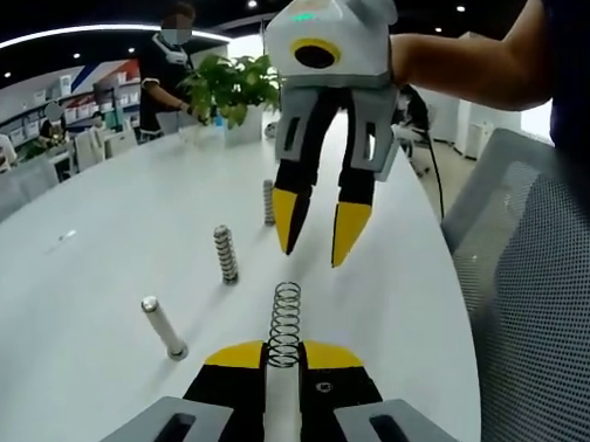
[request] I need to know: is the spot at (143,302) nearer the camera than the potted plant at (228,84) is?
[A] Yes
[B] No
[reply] A
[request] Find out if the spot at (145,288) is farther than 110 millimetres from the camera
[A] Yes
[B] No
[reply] A
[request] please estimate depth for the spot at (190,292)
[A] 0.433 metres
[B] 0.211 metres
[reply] B
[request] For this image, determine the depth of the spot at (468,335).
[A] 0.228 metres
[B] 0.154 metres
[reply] B
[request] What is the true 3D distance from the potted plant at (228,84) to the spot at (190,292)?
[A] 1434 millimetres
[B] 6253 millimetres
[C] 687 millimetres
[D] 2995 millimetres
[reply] C
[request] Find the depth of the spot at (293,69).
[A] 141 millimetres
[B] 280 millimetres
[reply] A
